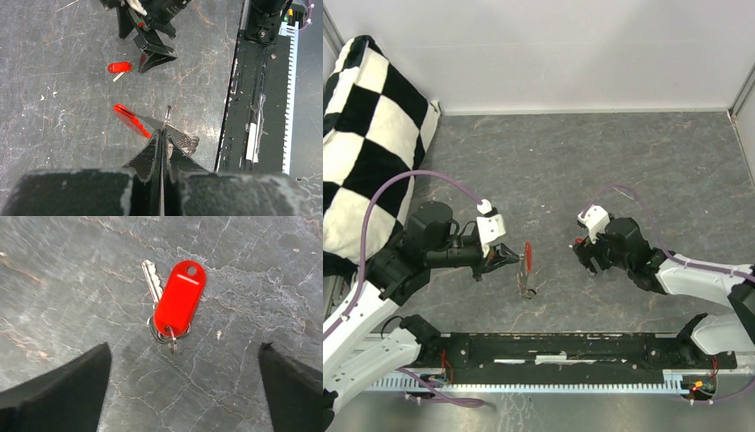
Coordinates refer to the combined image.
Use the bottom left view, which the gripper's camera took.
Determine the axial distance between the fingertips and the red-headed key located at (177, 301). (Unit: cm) 3.5 centimetres
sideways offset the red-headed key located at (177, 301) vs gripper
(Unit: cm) Left: 0.4 centimetres
